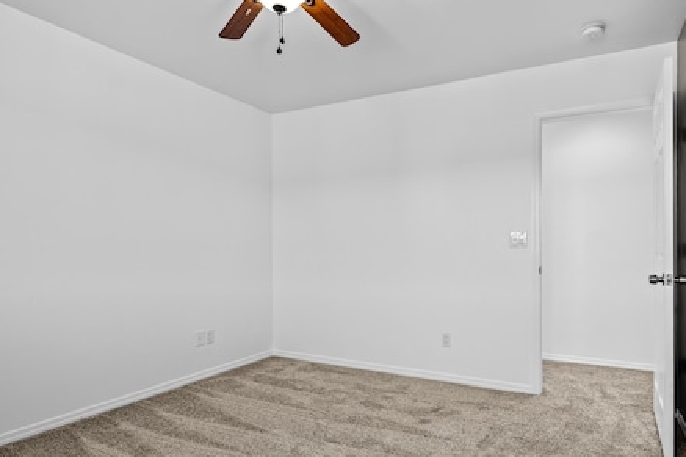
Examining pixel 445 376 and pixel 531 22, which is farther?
pixel 445 376

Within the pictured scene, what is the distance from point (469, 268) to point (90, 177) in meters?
2.80

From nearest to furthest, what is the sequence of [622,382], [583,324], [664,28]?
[664,28], [622,382], [583,324]

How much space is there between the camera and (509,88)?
3403mm

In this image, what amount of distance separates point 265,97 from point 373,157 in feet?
3.69

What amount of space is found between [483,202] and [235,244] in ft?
7.50

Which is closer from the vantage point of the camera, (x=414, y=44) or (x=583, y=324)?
(x=414, y=44)

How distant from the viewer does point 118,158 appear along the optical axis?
11.2ft

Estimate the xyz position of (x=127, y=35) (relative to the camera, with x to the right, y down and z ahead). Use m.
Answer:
(-1.36, -1.24, 3.18)

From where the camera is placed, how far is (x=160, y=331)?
3.60 m

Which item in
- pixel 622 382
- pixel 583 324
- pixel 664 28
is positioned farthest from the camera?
pixel 583 324

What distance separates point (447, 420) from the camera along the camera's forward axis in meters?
2.72

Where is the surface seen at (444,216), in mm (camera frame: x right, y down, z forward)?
(867, -95, 3669)

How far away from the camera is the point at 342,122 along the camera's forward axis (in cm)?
428

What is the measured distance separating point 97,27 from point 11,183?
3.60 feet

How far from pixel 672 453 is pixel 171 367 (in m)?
3.44

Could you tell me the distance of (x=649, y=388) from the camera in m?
3.09

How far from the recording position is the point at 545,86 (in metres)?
3.24

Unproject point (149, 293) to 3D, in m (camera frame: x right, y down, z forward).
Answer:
(-1.44, 0.51, 3.54)

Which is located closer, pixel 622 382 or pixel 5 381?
pixel 5 381

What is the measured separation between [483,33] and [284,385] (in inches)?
117

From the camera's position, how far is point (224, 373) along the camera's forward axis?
4019 mm

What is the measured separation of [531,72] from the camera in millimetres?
3309
